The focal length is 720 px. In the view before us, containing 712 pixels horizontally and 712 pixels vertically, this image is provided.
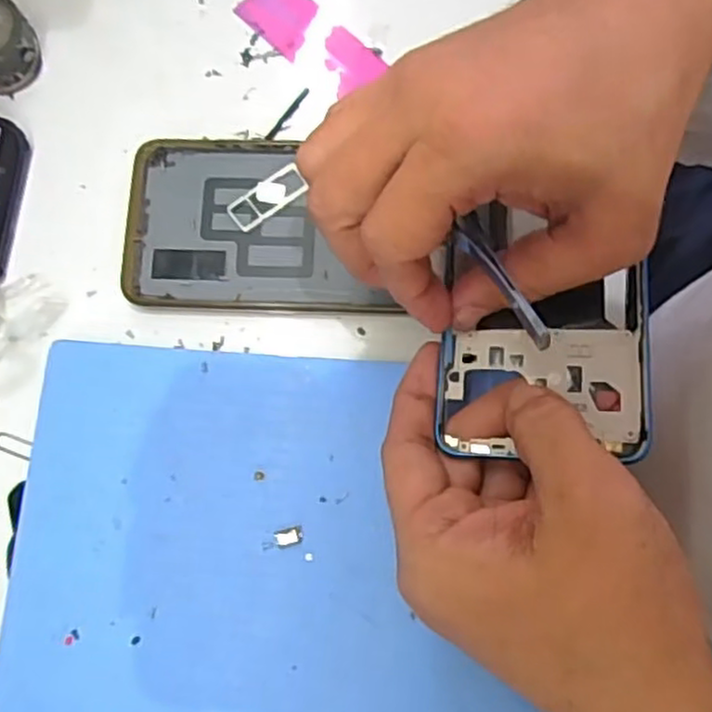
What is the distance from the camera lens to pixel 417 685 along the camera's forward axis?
0.278 m

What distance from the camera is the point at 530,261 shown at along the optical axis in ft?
0.798

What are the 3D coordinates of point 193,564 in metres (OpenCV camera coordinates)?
(-0.065, 0.084, 0.293)

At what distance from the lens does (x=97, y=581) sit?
11.61 inches

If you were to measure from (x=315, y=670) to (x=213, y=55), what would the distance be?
0.280 metres

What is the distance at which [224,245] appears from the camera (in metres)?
0.324

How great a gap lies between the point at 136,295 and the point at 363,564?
0.491 feet

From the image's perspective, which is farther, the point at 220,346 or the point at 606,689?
the point at 220,346

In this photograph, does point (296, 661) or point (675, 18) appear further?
point (296, 661)

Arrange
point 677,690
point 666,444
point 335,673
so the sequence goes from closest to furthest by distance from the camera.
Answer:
1. point 677,690
2. point 335,673
3. point 666,444

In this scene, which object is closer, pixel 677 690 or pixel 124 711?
pixel 677 690

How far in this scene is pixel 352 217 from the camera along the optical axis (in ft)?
0.799

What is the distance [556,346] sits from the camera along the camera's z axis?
0.861 feet

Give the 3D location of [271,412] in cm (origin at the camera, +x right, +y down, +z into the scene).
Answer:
(-3.5, 2.4, 30.3)

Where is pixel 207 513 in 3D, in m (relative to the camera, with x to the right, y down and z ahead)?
(-0.060, 0.064, 0.297)

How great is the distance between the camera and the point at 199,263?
0.324m

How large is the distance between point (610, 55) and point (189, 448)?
0.706ft

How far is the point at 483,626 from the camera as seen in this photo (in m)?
0.209

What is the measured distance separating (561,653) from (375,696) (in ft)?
0.350

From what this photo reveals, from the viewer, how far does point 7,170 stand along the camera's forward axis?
1.095 ft

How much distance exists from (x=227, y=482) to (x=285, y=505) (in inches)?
1.03

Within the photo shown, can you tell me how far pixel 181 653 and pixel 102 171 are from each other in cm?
21.5

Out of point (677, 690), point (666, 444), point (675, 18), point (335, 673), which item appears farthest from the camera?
point (666, 444)
